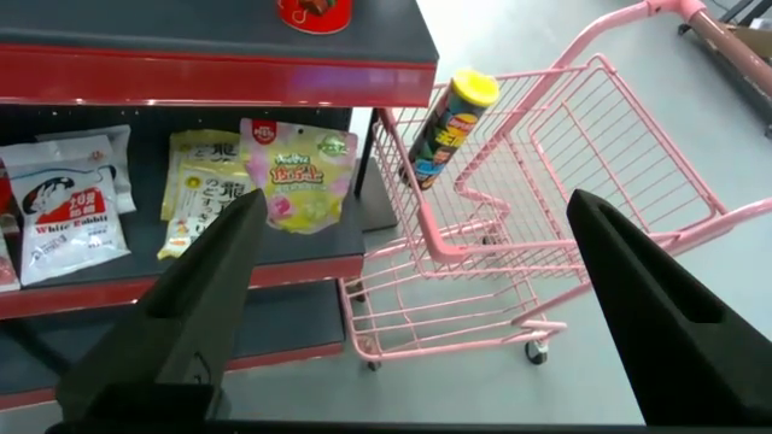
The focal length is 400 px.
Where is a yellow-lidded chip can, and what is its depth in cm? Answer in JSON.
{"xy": [446, 121], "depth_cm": 56.3}
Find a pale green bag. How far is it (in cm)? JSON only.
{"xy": [296, 175], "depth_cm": 60.4}
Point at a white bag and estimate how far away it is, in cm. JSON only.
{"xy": [66, 206], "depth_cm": 59.5}
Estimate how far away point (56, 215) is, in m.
0.589
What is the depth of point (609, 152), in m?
1.832
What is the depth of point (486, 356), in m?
1.184
